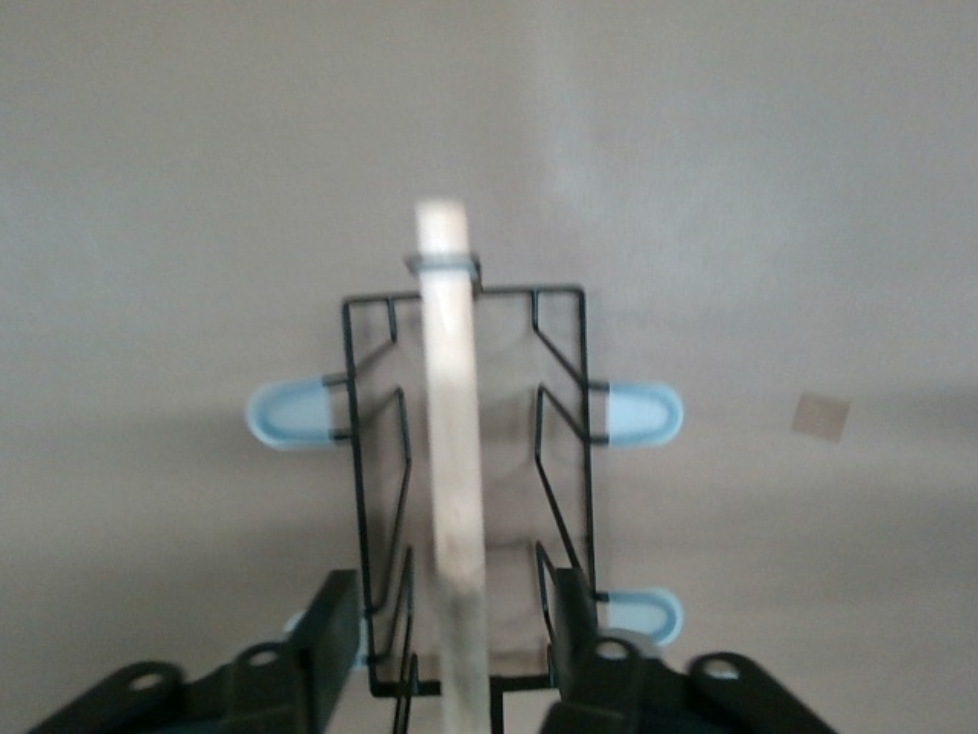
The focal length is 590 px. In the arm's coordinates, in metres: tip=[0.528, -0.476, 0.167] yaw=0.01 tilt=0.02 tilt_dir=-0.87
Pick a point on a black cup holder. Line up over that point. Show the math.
Black cup holder: at (590, 505)
Spot straight below the gripper: (462, 543)
Gap right in the picture: about 0.067 m
Gap up in the picture: about -0.032 m (measured parallel to the ground, though from here the point appears above the landing spot)
Picture right, in the arm's axes = (cos(yaw), sin(yaw)) = (cos(0.01), sin(0.01)) = (1.000, 0.010)
Picture up, in the arm's axes = (-sin(yaw), cos(yaw)) = (-0.010, 1.000)
Move = gap right * picture right + gap up * picture up = 0.067 * (1.000, 0.010) + (-0.032) * (-0.010, 1.000) = (0.067, -0.031) m
New position = tip + move = (0.528, -0.476) + (0.067, -0.031) = (0.595, -0.507) m
Distance to move = sqrt(0.067^2 + (-0.031)^2) = 0.074 m
Lined up already (within 0.02 m)? 0.074 >= 0.02, so no
